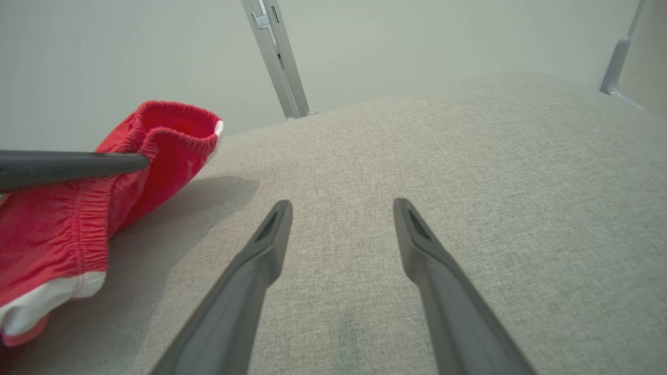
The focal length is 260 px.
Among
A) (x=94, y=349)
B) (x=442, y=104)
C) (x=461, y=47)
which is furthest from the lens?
(x=461, y=47)

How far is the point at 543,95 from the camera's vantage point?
298 millimetres

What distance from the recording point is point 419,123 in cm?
29.8

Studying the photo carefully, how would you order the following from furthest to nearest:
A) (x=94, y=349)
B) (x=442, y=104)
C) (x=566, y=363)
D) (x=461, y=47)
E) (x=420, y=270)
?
(x=461, y=47) > (x=442, y=104) > (x=94, y=349) > (x=566, y=363) > (x=420, y=270)

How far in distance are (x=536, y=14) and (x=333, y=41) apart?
499mm

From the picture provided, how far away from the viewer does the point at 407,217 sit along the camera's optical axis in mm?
96

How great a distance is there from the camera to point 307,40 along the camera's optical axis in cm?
59.0

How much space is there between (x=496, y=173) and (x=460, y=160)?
1.24 inches

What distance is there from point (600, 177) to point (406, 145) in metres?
0.155

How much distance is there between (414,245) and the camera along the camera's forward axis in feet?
0.275

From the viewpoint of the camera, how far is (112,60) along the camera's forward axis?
1.907 feet

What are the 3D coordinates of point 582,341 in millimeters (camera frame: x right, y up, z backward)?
(123, -77, -118)

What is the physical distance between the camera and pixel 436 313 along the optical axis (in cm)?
6.7

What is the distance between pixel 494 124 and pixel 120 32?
76.3 cm

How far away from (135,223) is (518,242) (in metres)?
0.343

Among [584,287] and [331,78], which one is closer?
[584,287]

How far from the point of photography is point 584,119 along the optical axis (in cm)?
24.9

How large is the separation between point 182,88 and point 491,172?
69.9 cm

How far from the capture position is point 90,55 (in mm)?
571

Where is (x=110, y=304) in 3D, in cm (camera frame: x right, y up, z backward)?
(-17.2, -9.2, -19.2)

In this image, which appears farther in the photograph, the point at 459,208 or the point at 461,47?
the point at 461,47

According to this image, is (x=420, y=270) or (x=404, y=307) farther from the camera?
(x=404, y=307)

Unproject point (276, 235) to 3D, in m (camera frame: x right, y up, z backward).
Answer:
(-0.020, -0.017, -0.091)
